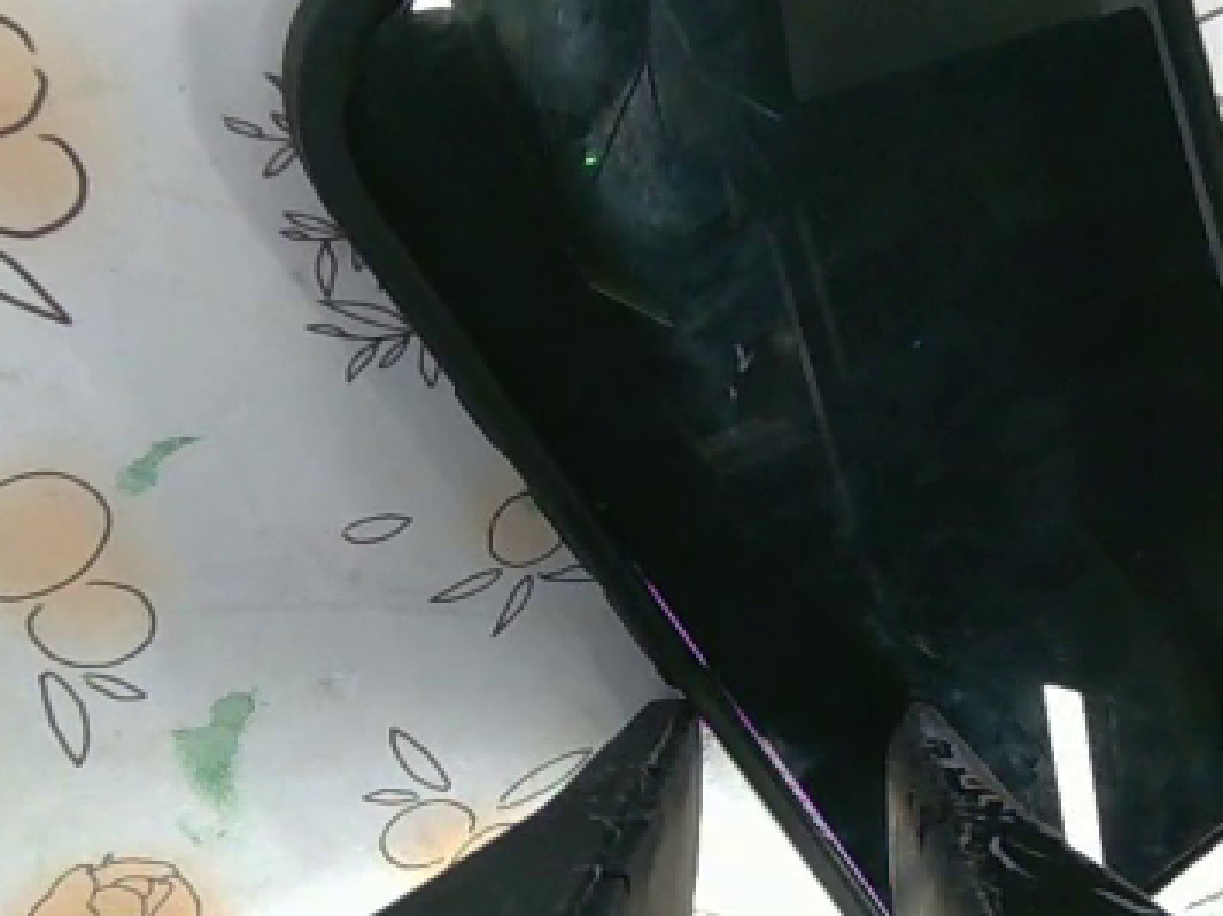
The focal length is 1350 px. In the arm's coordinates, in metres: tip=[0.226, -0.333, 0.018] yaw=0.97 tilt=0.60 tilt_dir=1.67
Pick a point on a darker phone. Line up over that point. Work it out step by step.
Darker phone: at (766, 125)
Where the gripper would land: (786, 734)
Offset right in the image ≈ -0.003 m
Offset up in the image ≈ 0.066 m
Image right, in the arm's axes = (cos(yaw), sin(yaw)) = (cos(0.97), sin(0.97)) = (0.565, 0.825)
Image up, in the arm's axes = (-sin(yaw), cos(yaw)) = (-0.825, 0.565)
Move = offset right * image right + offset up * image up = -0.003 * (0.565, 0.825) + 0.066 * (-0.825, 0.565) = (-0.056, 0.035) m
New position = tip + move = (0.226, -0.333) + (-0.056, 0.035) = (0.170, -0.298) m
Distance to move = sqrt((-0.056)^2 + 0.035^2) = 0.066 m
Lined up to begin with (within 0.02 m)? 0.066 >= 0.02, so no
